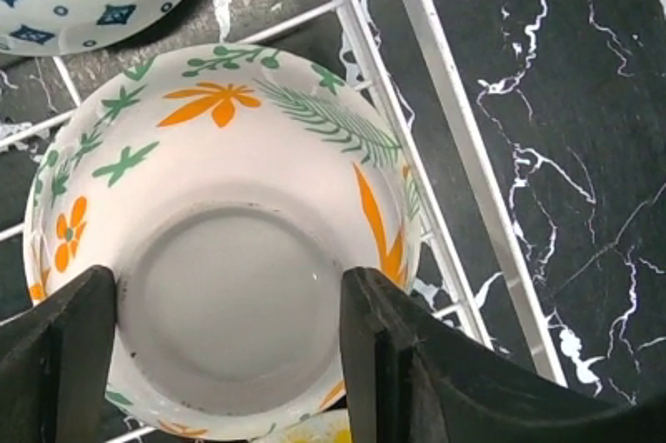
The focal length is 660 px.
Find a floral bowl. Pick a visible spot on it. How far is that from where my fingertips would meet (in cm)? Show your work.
Where the fingertips would meet: at (231, 279), depth ≈ 14.9 cm
Floral bowl: at (223, 174), depth ≈ 15.4 cm
Ahead = object depth - fingertip depth = 15.4 - 14.9 = 0.5 cm
Right of the fingertips ≈ -0.2 cm
Down from the fingertips ≈ -2.4 cm
Total distance = √(ahead² + right² + down²) = √(0.5² + (-0.2)² + (-2.4)²) = 2.5 cm
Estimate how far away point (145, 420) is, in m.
0.171
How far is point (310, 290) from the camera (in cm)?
15.4
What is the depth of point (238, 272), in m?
0.154
